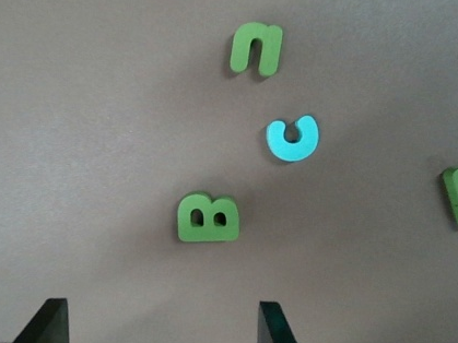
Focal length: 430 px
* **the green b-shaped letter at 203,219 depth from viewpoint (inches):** 8.7
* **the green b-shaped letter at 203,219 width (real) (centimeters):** 3.2
